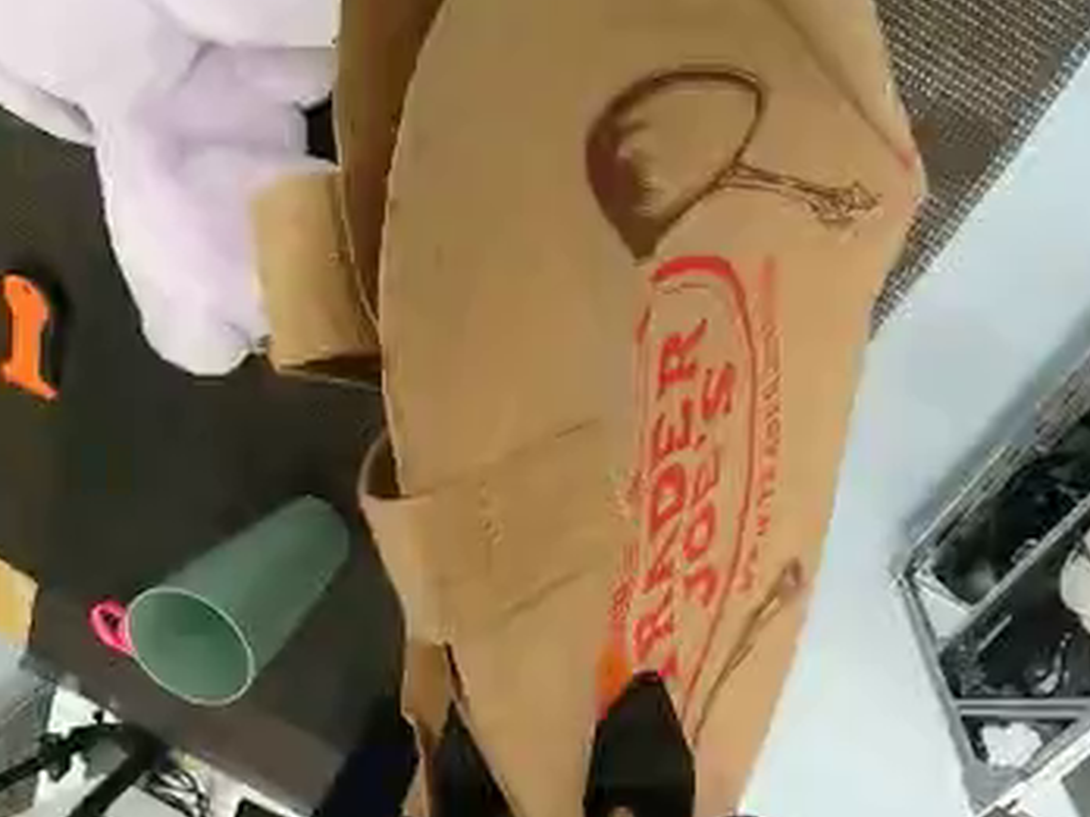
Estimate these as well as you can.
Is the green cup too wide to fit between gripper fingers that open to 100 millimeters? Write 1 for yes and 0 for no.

0

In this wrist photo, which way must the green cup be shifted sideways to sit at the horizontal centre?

Right

